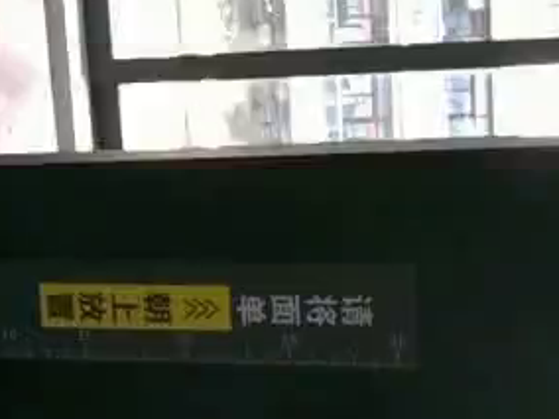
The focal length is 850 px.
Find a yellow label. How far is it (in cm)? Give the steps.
Position in the image: (176, 307)
Edge pixels: (39, 306), (228, 309)
Size in pixels = √((228 - 39)² + (309 - 306)²) = 189 px
Physical size ≈ 9.0 cm
Depth = focal length · physical size / size in pixels = 850 · 9.0 / 189 = 40.5 cm
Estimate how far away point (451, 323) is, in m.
0.362
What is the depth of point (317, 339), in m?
0.373
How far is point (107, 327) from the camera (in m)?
0.390
